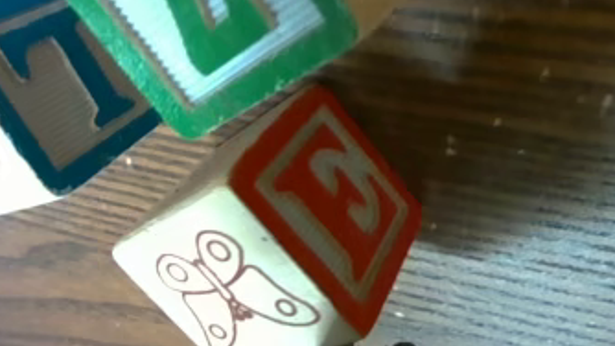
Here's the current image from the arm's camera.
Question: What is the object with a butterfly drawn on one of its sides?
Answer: A toy block

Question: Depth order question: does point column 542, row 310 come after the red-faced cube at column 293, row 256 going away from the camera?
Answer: Yes

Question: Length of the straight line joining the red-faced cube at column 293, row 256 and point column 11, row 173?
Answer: 0.045 metres

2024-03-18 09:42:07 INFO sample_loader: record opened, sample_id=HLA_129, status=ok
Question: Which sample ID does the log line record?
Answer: The log line records sample ID HLA_129.

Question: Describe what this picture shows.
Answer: A close-up of painted toy blocks with raised designs, one showing a red face and a butterfly drawing, on a dark wood-grain surface.

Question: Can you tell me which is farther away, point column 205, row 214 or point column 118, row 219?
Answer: Point column 118, row 219

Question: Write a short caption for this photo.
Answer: Colorful toy blocks resting on a wood-grain surface.

